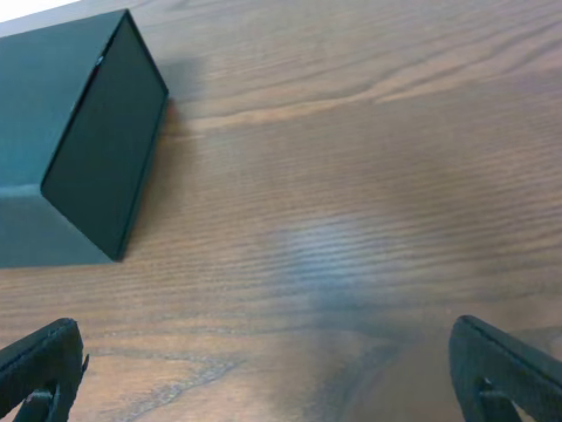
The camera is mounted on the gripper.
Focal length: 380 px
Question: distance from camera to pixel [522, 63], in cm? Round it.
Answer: Approximately 30 cm.

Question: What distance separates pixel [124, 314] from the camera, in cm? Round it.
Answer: Approximately 23 cm.

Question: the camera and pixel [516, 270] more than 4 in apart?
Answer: Yes.

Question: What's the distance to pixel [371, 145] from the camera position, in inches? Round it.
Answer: Approximately 11 in.

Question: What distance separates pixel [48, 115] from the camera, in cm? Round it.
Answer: Approximately 22 cm.

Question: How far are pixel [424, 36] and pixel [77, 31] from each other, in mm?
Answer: Approximately 285 mm.

